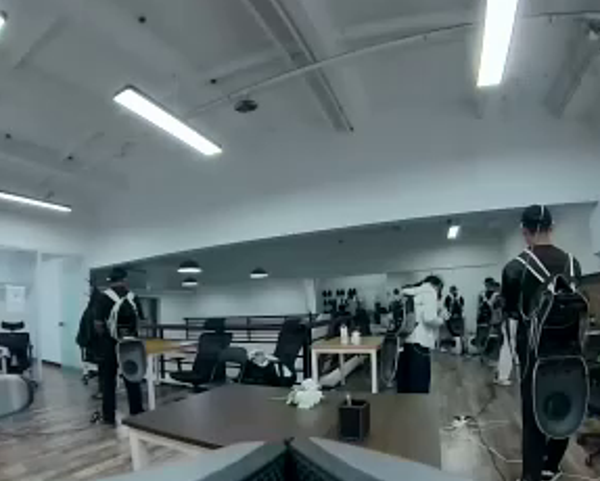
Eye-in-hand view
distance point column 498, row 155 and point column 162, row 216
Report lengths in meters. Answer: 5.313
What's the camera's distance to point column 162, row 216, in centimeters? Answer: 548.4
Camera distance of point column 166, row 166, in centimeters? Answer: 554.9
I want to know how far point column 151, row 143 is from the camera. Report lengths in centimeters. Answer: 474.0
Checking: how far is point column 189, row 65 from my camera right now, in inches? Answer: 127.7
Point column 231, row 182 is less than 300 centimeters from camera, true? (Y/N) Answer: N
